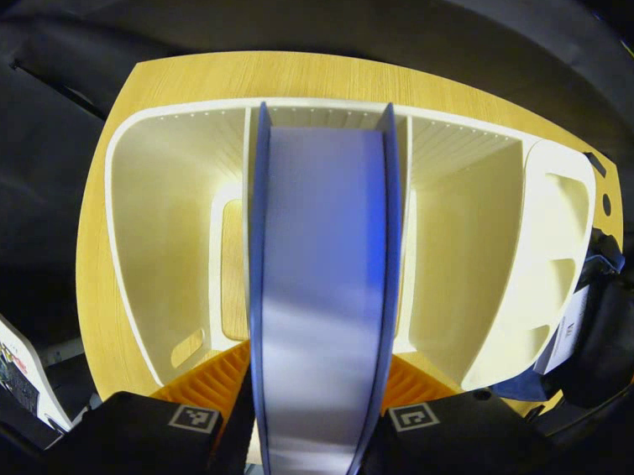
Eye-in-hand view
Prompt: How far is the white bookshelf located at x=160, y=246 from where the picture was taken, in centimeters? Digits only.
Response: 16.5

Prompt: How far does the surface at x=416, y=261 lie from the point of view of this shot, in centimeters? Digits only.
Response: 28.3

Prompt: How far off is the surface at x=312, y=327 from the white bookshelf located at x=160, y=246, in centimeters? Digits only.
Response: 13.3

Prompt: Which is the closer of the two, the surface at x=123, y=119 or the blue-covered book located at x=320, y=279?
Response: blue-covered book located at x=320, y=279

